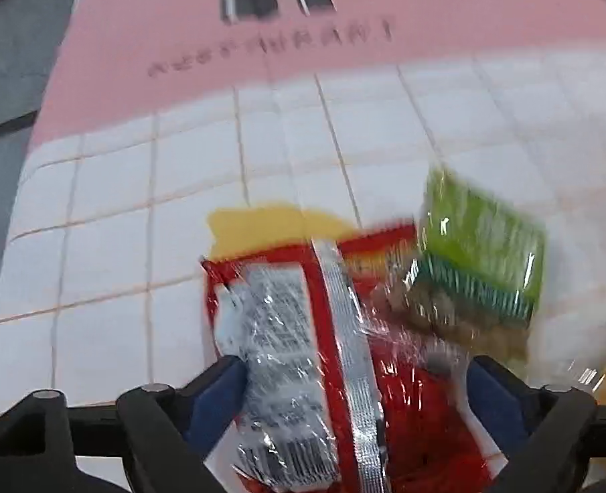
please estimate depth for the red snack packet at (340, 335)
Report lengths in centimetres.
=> Estimated at 15.2 centimeters.
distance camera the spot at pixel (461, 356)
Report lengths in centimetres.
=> The depth is 15.2 centimeters.
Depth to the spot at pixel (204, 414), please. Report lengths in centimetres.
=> I'd say 11.3 centimeters.
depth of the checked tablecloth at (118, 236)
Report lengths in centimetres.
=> 22.7 centimeters.
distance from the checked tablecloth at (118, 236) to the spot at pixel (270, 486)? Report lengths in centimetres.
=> It comes to 14.1 centimeters.
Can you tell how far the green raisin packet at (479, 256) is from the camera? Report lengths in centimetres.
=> It's roughly 16.4 centimeters from the lens.
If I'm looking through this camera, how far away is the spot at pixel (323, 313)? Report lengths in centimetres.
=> Looks like 15.8 centimeters.
